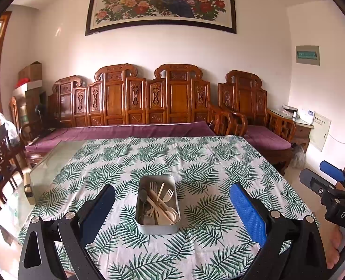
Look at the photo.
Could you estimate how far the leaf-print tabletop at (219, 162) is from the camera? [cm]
67.6
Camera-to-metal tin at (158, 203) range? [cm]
42.5
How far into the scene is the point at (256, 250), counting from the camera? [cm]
26.0
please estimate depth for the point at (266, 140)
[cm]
113.8
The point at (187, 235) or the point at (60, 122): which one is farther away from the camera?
point at (60, 122)
